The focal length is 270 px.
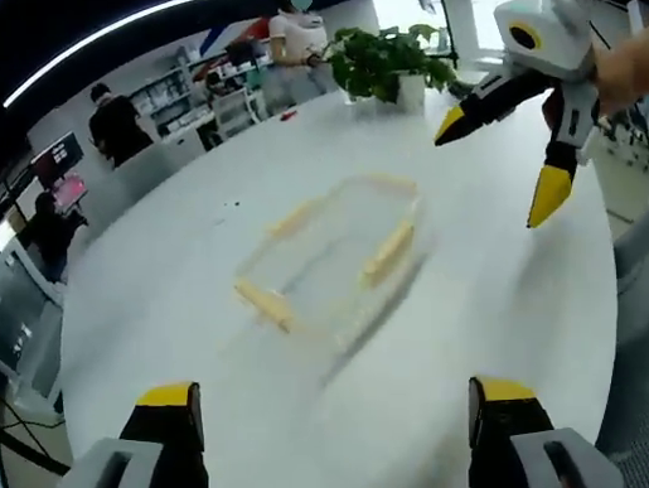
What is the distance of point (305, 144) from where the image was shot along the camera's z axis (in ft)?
2.10

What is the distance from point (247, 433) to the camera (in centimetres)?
17.4

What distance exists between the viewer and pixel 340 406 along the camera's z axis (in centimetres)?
17.8

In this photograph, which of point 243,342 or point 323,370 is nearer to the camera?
point 323,370

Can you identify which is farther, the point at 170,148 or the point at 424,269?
the point at 170,148

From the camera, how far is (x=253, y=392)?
202 mm

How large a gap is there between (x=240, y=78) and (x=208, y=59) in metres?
0.80

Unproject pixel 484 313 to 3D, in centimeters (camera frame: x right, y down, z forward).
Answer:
(14.2, 6.0, 20.1)

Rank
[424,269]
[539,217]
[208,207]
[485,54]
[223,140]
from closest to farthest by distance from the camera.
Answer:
1. [539,217]
2. [424,269]
3. [208,207]
4. [223,140]
5. [485,54]

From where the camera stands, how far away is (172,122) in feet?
12.15

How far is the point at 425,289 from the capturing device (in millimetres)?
241

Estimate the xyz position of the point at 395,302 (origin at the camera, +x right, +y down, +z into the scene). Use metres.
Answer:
(0.066, 0.054, 0.240)

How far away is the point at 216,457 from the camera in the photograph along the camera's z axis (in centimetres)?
15.9

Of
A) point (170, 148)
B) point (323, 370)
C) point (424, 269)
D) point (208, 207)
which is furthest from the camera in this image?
point (170, 148)

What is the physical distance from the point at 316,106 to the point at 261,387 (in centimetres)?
107.4

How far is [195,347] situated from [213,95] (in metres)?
4.54

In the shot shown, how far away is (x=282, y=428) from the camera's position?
0.568 ft

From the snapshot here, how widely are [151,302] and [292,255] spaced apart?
0.24 metres

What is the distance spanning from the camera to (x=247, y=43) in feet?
10.15

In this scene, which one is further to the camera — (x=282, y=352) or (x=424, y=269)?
(x=424, y=269)

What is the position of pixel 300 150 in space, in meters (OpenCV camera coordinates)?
(-0.058, -0.224, 0.615)

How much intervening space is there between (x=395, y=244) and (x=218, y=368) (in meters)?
0.20

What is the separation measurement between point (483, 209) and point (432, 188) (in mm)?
85
